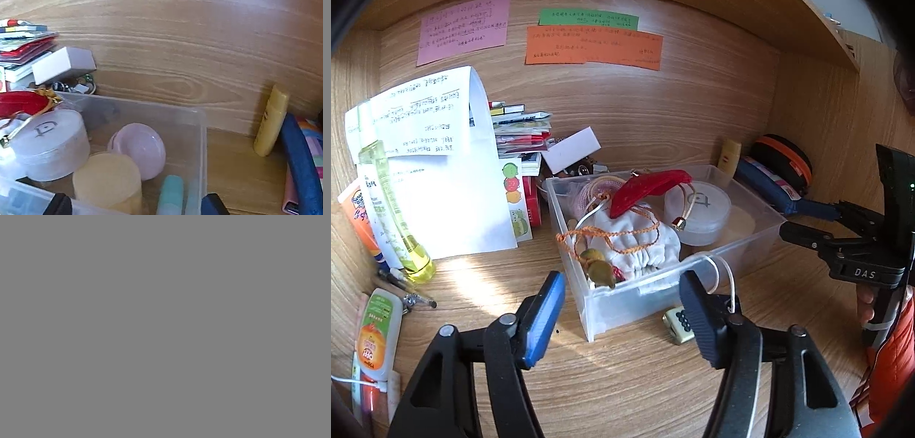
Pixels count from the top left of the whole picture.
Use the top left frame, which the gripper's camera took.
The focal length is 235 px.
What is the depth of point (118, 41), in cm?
33.7
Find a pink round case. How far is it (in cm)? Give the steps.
Position in the image: (139, 145)
Opposite edges: (119, 129), (163, 168)
Apparent size = √((163 - 119)² + (168 - 129)²) = 59 px
Physical size ≈ 6.3 cm
Depth = focal length × physical size / apparent size = 235 × 6.3 / 59 = 25.1 cm
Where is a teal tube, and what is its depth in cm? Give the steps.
Position in the image: (169, 198)
Opposite edges: (158, 197), (183, 201)
Apparent size = √((183 - 158)² + (201 - 197)²) = 25 px
Physical size ≈ 2.5 cm
Depth = focal length × physical size / apparent size = 235 × 2.5 / 25 = 23.5 cm
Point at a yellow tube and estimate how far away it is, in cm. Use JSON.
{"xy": [271, 120], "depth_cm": 27.5}
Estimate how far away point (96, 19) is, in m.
0.326
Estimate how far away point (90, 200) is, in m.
0.162
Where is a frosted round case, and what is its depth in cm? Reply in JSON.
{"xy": [52, 142], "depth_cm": 16.6}
